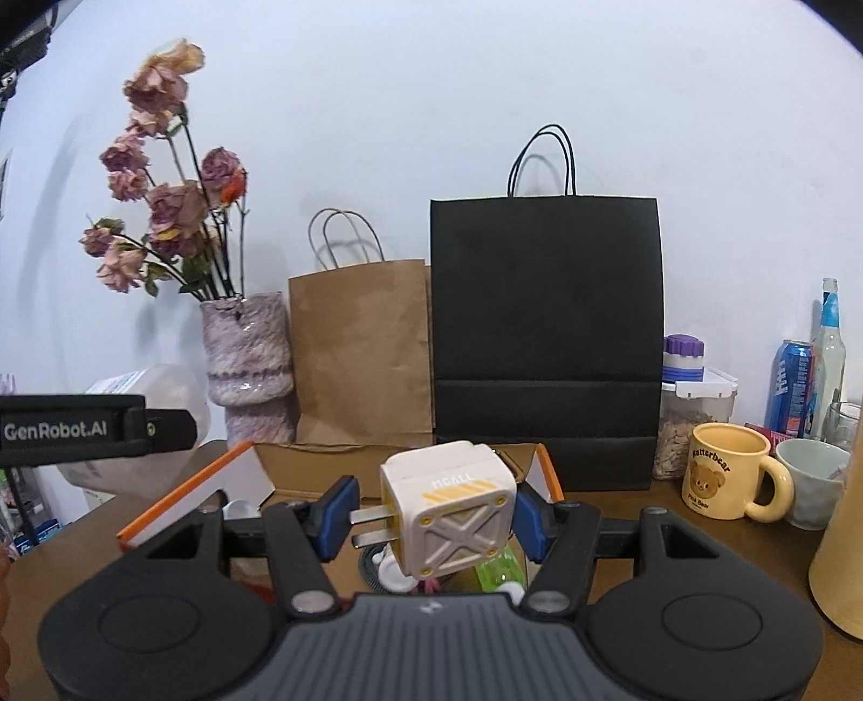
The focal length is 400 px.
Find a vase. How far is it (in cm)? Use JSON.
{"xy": [250, 373], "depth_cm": 49.7}
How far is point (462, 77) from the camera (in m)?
0.443
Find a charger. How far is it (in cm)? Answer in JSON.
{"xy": [445, 512], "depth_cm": 11.6}
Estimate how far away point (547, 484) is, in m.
0.324
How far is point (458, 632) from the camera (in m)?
0.050
